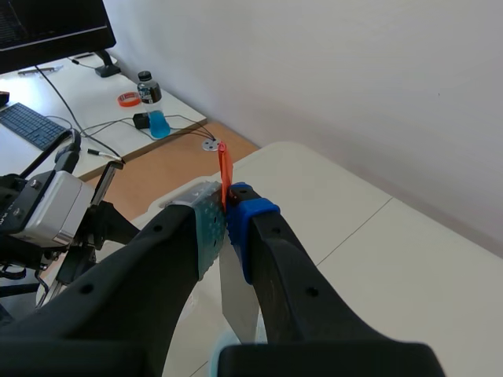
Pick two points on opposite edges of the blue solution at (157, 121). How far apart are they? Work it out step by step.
Real size ~ 9.2 cm
Opposite edges: (154, 111), (163, 137)
Size in pixels = sqrt((163 - 154)**2 + (137 - 111)**2) = 28 px
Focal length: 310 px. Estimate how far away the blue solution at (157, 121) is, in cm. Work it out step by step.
Distance = focal length * real size / size in pixels = 310 * 9.2 / 28 = 101.9 cm
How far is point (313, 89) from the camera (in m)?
0.745
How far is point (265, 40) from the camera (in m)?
0.782
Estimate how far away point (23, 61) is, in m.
1.120
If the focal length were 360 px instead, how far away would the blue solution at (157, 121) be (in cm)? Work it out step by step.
Distance = focal length * real size / size in pixels = 360 * 9.2 / 28 = 118.3 cm
